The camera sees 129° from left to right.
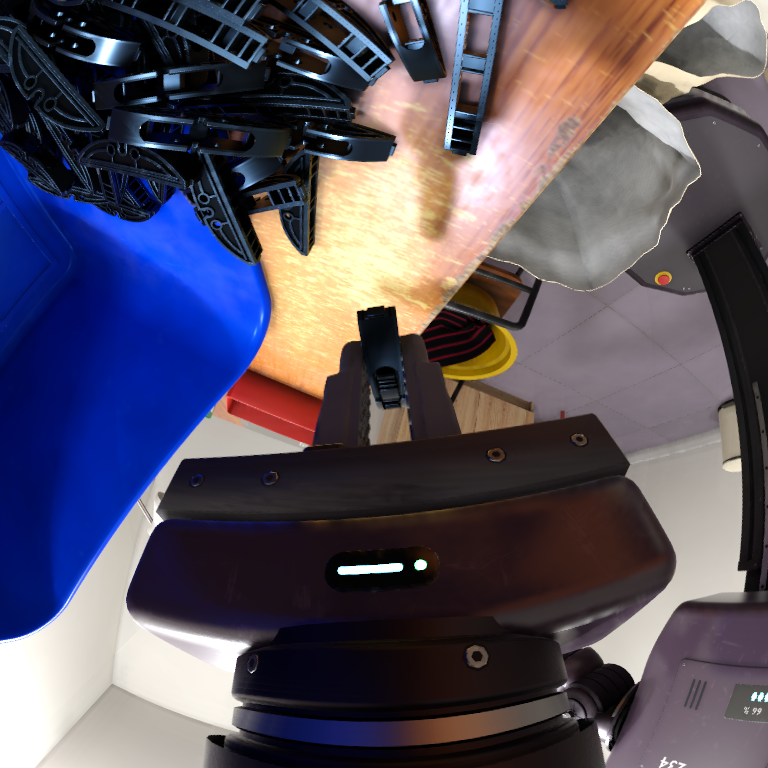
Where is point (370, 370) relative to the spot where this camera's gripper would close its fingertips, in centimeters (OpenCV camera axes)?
(-0.6, 0.8, -1.4)

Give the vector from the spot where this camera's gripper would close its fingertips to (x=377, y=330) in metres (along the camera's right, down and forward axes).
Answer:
(-0.003, -0.008, -0.026)

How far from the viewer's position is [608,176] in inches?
12.62

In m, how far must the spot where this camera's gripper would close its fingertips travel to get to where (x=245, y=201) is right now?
0.132

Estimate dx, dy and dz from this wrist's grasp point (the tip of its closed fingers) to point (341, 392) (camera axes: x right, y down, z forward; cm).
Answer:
(-1.5, 1.7, -4.2)

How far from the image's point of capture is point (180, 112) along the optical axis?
4.07 inches

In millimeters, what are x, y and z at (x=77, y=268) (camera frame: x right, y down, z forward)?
(-418, -158, 315)

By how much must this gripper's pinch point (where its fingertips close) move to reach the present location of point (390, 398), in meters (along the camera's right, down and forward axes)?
(0.003, 0.021, 0.015)

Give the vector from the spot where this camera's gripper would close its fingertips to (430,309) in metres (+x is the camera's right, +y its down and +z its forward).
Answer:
(0.041, -0.052, 0.131)

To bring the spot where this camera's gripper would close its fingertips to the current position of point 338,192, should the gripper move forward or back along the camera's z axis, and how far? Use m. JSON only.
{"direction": "forward", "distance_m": 0.038}

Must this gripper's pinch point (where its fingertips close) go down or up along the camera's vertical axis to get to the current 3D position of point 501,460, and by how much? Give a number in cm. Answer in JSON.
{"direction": "down", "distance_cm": 3.0}

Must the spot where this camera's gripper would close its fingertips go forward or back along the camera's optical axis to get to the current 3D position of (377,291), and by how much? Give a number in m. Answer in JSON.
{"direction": "forward", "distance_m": 0.127}

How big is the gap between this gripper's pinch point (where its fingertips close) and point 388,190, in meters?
0.112

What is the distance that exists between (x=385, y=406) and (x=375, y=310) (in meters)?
0.081

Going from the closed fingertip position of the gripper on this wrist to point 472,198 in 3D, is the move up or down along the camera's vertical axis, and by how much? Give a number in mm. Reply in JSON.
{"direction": "up", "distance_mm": 99}

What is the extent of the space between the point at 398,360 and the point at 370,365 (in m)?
0.012

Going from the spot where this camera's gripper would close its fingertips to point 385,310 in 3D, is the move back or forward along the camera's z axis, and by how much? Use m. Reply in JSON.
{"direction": "back", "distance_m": 0.026}

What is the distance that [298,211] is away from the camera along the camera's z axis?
0.677ft

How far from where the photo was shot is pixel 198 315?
1.135 ft

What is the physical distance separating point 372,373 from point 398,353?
1.5 cm
